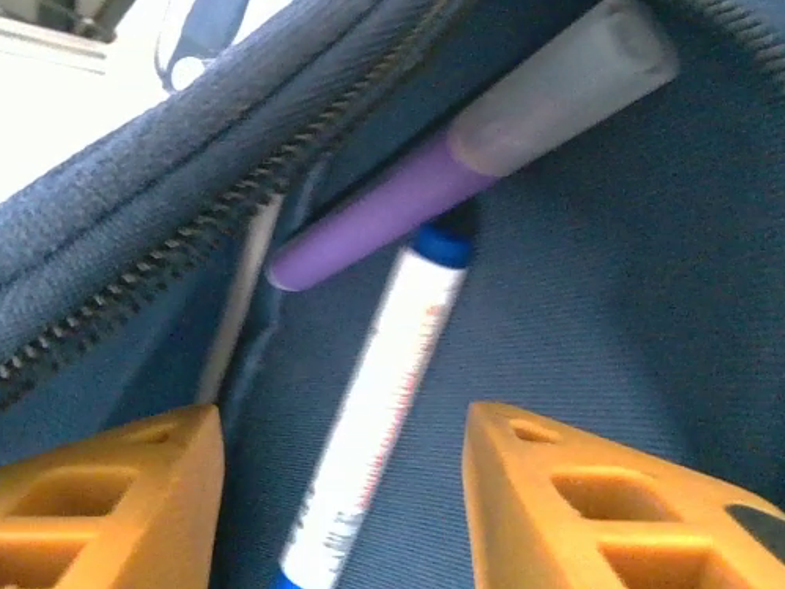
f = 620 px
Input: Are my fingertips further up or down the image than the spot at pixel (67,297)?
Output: In the image, the fingertips appear further down.
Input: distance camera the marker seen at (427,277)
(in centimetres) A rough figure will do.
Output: Maybe 15 centimeters.
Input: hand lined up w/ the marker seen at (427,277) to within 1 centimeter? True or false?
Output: False.
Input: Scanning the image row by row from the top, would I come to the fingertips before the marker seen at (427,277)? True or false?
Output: False.
